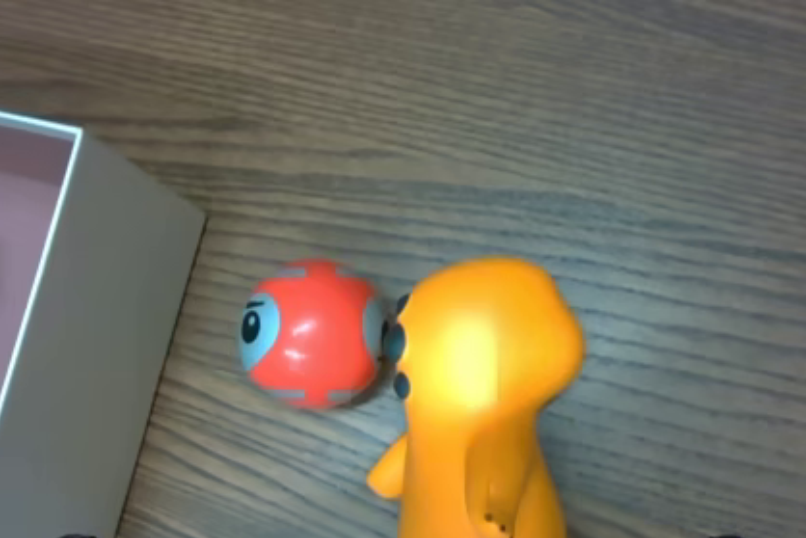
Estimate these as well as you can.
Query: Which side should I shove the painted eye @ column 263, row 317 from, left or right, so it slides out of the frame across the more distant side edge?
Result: Left.
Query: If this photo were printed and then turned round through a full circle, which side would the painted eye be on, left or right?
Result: Left.
